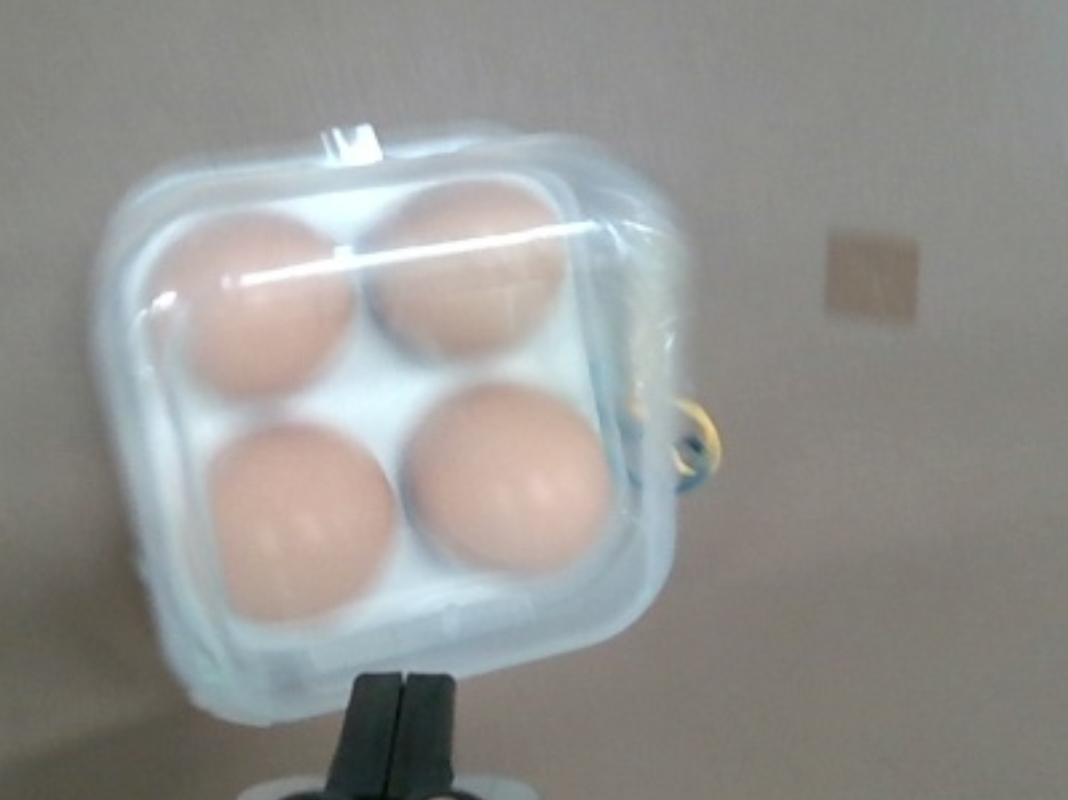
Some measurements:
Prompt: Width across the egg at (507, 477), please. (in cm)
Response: Around 4.2 cm across.

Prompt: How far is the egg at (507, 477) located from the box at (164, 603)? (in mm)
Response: Just about 75 mm.

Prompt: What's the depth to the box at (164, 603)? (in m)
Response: About 0.213 m from the camera.

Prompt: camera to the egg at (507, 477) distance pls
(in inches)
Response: I'd say 8.3 in.

